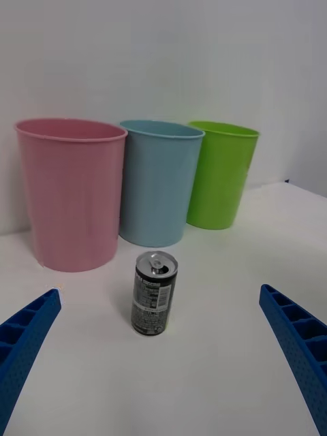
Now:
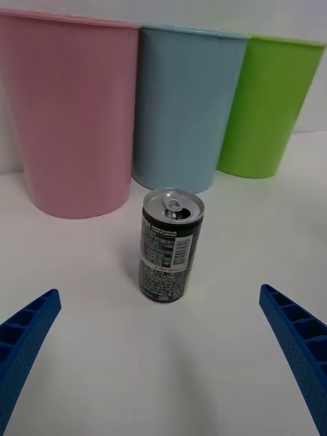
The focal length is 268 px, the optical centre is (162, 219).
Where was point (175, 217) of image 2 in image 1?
[158, 272]
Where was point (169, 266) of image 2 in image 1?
[155, 307]
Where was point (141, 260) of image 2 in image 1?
[134, 304]
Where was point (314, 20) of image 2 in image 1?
[252, 109]
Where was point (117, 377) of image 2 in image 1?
[122, 392]
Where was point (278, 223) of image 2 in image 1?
[235, 267]
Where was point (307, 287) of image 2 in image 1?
[256, 317]
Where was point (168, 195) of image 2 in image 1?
[152, 256]
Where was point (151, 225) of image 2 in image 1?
[143, 279]
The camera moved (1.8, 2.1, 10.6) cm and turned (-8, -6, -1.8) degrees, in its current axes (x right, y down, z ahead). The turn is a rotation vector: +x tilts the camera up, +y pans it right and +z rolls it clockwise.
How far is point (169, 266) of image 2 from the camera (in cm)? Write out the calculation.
In image 1: (155, 307)
Lens distortion: small
Corrected for the turn = (155, 307) rotated by (8, 6, 1.8) degrees = (181, 267)
Disparity in x = 181 - 169 = 12 px
Pixels from centre = 181 - 162 = 19 px
Depth = (focal length × move right - pixels from centre × move ahead) / disparity = (268 × 1.8 - 19 × 10.6) / 12 = (482.4 - 201.4) / 12 = 281 / 12 = 23.4 cm
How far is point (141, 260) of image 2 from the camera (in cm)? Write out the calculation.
In image 1: (134, 304)
Lens distortion: small
Corrected for the turn = (134, 304) rotated by (8, 6, 1.8) degrees = (161, 263)
Disparity in x = 161 - 141 = 20 px
Pixels from centre = 161 - 162 = -1 px
Depth = (focal length × move right - pixels from centre × move ahead) / disparity = (268 × 1.8 - (-1) × 10.6) / 20 = (482.4 - (-10.6)) / 20 = 493 / 20 = 24.6 cm
